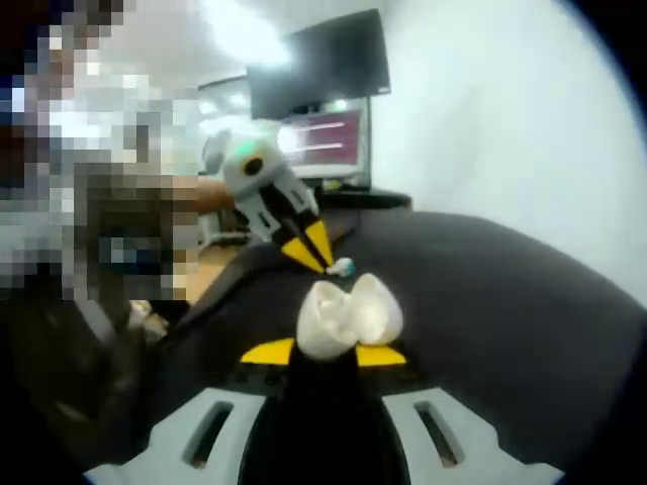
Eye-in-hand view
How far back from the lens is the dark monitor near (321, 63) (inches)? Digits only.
22.4
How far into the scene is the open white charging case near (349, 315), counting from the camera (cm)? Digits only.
10.5
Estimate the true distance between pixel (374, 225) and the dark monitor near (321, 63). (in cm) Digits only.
63.6
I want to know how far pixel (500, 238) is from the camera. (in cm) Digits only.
36.4
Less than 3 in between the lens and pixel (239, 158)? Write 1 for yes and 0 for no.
0
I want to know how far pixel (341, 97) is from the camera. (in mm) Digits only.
600
